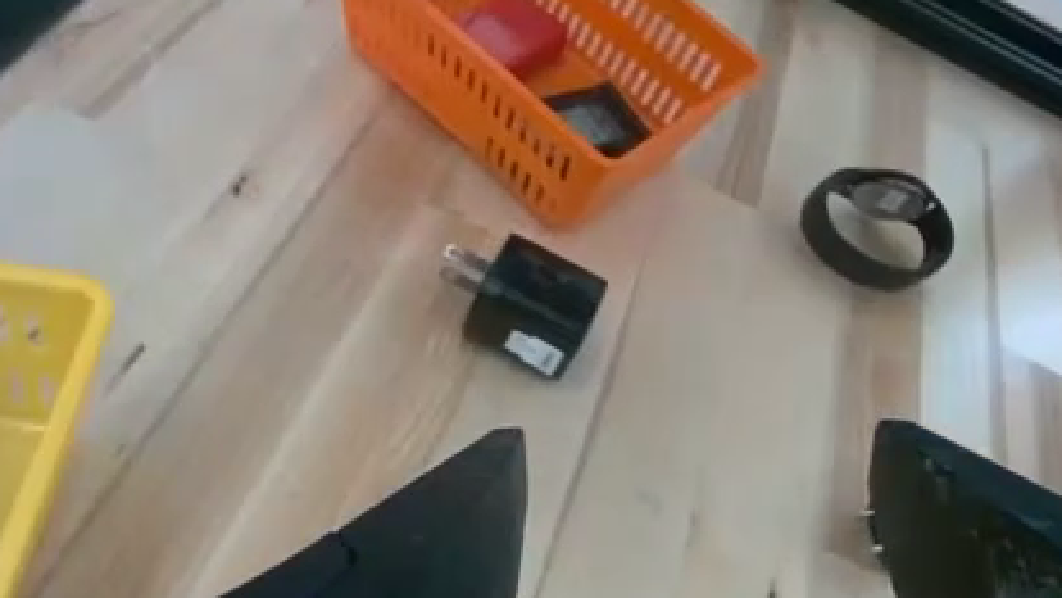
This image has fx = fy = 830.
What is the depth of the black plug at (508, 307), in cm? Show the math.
Actual span ≈ 3.7 cm
Edge pixels: (491, 345), (537, 244)
Span in the image = √((537 − 491)² + (345 − 244)²) = 111 px
Distance = focal length × actual span / span in the image = 830 × 3.7 / 111 = 27.7 cm
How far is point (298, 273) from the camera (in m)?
0.282
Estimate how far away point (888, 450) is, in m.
0.102
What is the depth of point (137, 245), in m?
0.266
